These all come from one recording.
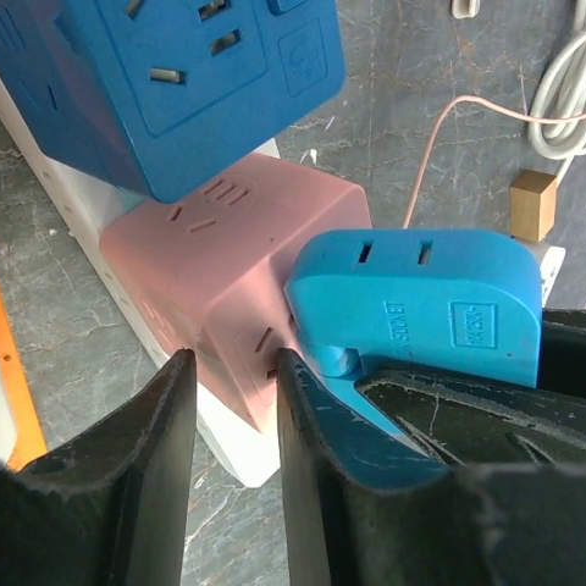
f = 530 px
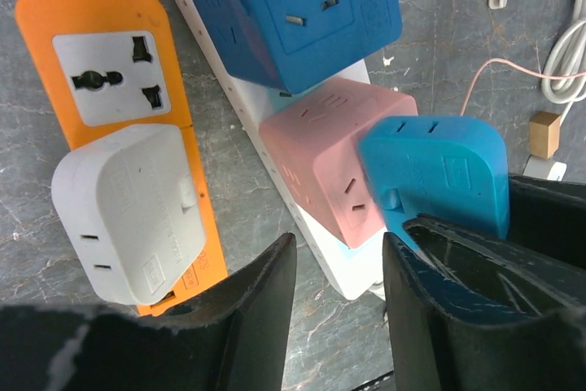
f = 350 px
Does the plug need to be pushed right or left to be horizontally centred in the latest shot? Left
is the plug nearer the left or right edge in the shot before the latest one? Right
